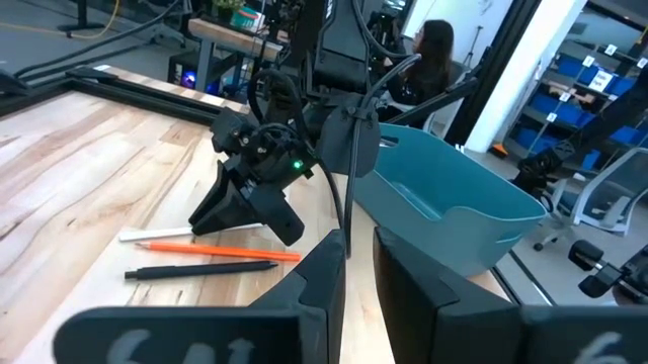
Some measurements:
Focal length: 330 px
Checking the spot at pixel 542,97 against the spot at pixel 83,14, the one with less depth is the spot at pixel 83,14.
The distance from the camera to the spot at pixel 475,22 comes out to 156.4 in.
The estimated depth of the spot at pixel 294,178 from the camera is 14.8 in.
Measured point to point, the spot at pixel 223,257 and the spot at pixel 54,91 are 17.8 in apart.
